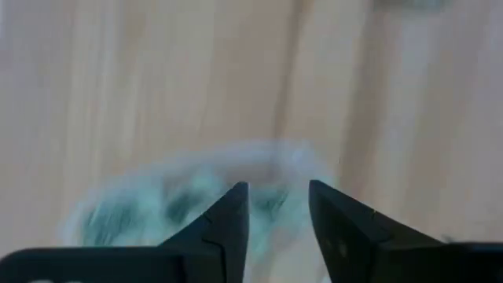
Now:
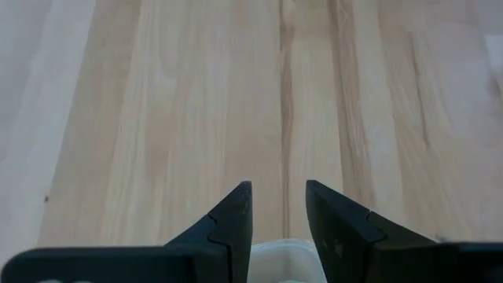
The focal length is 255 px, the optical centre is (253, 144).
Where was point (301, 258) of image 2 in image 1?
[291, 157]
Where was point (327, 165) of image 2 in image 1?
[343, 58]
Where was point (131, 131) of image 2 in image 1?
out of view
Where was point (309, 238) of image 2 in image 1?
[303, 139]
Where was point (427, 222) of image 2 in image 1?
[437, 141]
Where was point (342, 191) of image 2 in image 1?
[353, 92]
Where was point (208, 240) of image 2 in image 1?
on the gripper
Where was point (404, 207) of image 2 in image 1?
[417, 121]
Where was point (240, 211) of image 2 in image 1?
on the gripper
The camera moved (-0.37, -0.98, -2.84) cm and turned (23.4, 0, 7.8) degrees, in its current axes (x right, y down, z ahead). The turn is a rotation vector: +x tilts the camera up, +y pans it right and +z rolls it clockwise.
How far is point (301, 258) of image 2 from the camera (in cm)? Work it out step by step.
In image 1: (291, 157)
Lens distortion: small
Corrected for the turn = (291, 157) rotated by (-23.4, 0, -7.8) degrees = (304, 263)
Disparity in y = 263 - 258 = 5 px, too small to triangulate
Depth ≈ 17.9 cm
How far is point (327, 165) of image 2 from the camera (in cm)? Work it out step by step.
In image 1: (343, 58)
Lens distortion: small
Corrected for the turn = (343, 58) rotated by (-23.4, 0, -7.8) degrees = (333, 154)
Disparity in y = 154 - 165 = -11 px
Pixels from centre = 154 - 144 = 10 px
Depth = (focal length · move down - pixels from centre · move ahead) / disparity = (255 · (-0.98) - 10 · (-2.84)) / (-11) = (-249.9 - (-28.4)) / (-11) = -221.5 / (-11) = 20.1 cm
